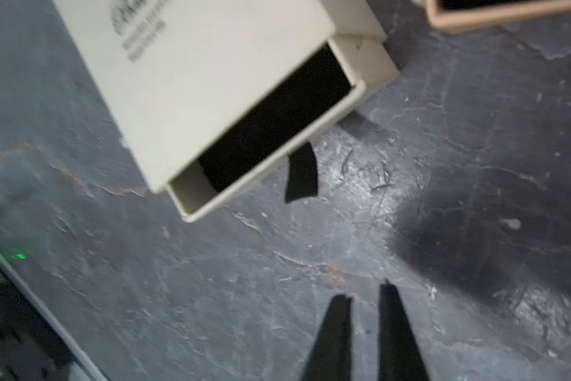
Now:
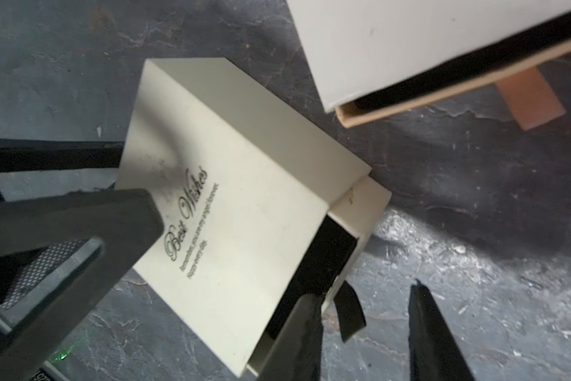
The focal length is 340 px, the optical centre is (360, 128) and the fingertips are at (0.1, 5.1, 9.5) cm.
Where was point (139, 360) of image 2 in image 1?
[102, 274]
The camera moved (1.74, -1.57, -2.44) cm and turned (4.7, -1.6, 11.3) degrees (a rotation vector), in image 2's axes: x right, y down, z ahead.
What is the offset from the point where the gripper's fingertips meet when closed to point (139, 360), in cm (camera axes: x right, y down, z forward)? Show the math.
In image 1: (102, 274)
Lens distortion: small
With the camera's turn undone = (102, 274) rotated by (-4.7, 1.6, -11.3) degrees = (142, 354)
Parallax in y = 354 - 360 = -6 px, too small to triangulate
Depth by eye ≈ 21.4 cm
Right of the camera ≈ -14.0 cm
Down from the camera ≈ 13.6 cm
Offset = (right, down, depth) - fingertips = (-14.0, 13.6, 21.4) - (0.1, 5.1, 9.5) = (-14.1, 8.5, 11.9) cm
Between the fingers? no
